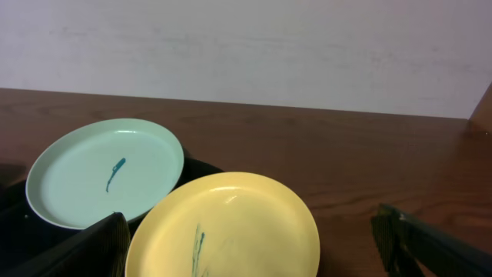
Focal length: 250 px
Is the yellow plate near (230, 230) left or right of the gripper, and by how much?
Left: 0.015 m.
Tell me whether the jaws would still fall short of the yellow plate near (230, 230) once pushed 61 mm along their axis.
Yes.
